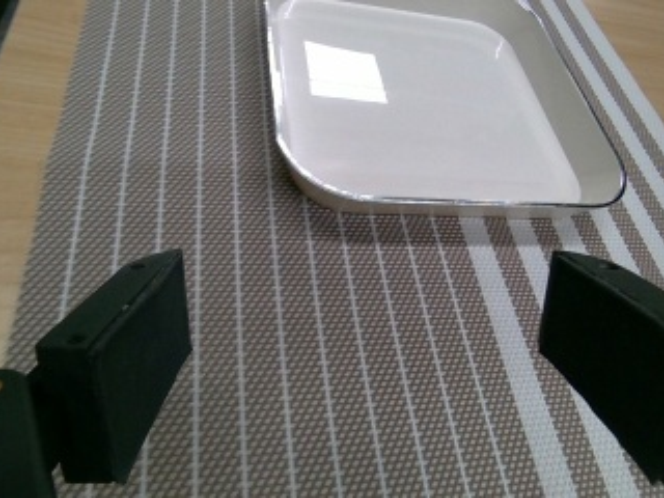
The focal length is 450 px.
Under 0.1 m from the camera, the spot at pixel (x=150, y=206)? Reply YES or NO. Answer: NO
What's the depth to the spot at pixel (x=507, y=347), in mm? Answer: 158 mm
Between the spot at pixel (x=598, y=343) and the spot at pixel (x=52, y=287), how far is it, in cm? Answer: 14.0 cm
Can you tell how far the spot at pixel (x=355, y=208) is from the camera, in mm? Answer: 166 mm
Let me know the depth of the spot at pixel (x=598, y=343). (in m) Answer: 0.079 m
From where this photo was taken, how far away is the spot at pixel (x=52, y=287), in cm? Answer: 13.2 cm
